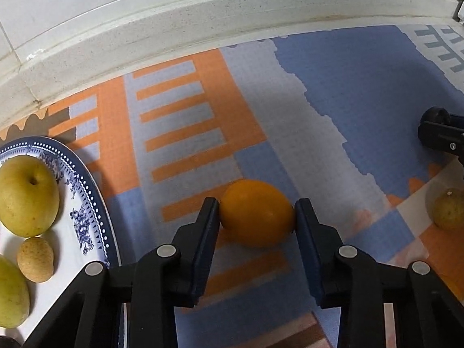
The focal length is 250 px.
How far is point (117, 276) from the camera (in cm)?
6.4
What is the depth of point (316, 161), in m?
0.15
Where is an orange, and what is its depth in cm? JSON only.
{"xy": [258, 216], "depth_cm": 10.2}
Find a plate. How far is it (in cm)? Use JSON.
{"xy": [80, 237], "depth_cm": 10.7}
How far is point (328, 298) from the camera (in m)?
0.06
